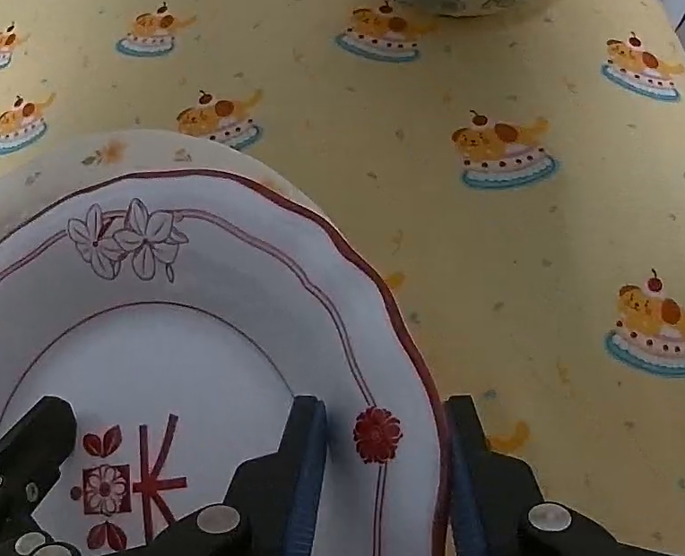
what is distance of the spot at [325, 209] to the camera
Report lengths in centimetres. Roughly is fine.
It's about 20cm away.
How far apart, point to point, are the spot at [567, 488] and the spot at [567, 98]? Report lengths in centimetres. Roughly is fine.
The distance is about 15cm.
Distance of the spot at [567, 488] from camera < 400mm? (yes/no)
Yes.
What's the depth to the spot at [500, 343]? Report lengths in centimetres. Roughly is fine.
About 18cm from the camera.
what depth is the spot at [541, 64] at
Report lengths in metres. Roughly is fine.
Close to 0.21m.
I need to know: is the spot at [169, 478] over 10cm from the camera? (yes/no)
Yes.
